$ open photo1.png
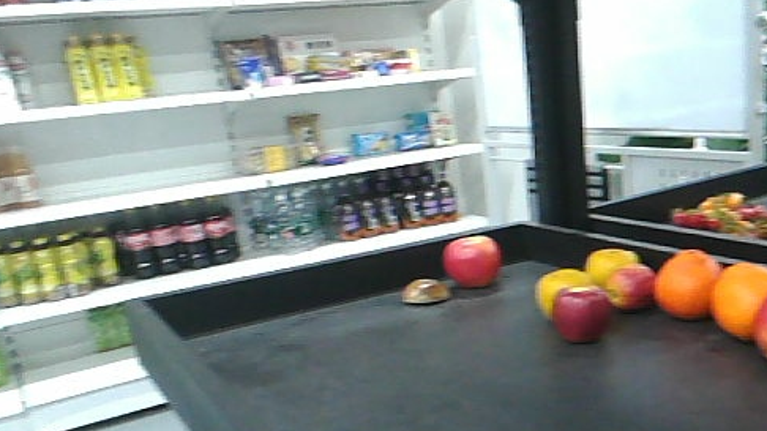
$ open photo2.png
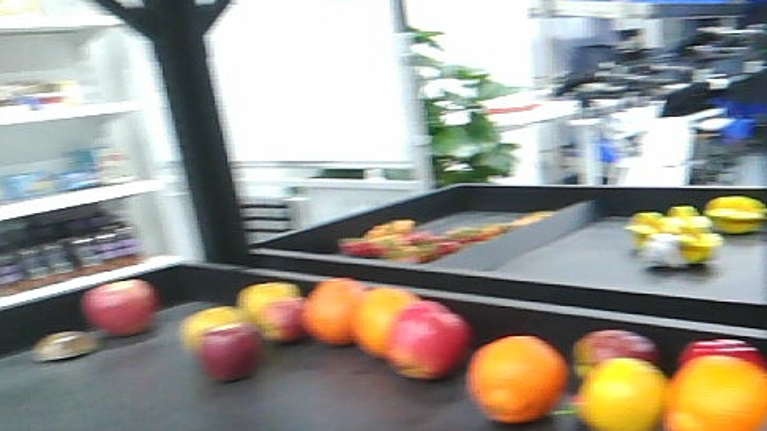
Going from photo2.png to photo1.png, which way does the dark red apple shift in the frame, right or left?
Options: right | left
right
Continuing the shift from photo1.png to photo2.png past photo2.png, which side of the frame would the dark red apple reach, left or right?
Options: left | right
left
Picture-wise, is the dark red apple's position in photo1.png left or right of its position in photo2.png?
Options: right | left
right
